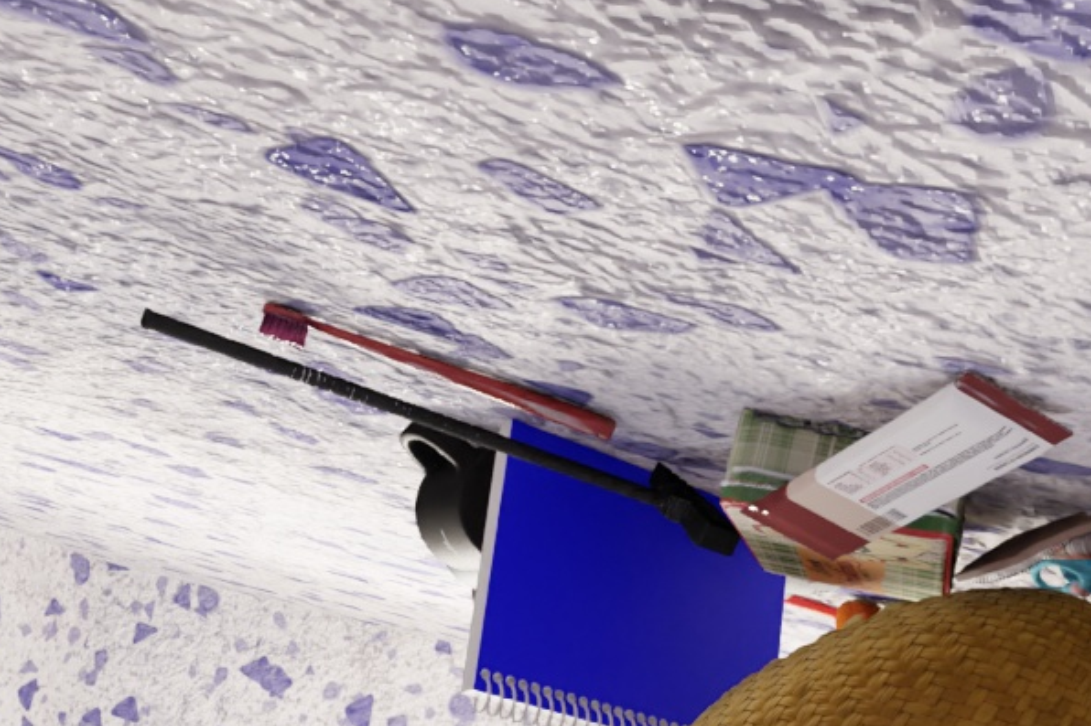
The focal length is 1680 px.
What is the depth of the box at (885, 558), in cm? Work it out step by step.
Edge pixels: (722, 480), (962, 531)
Physical size ~ 12.8 cm
Size in the image = sqrt((962 - 722)**2 + (531 - 480)**2) = 245 px
Depth = focal length * physical size / size in the image = 1680 * 12.8 / 245 = 87.8 cm
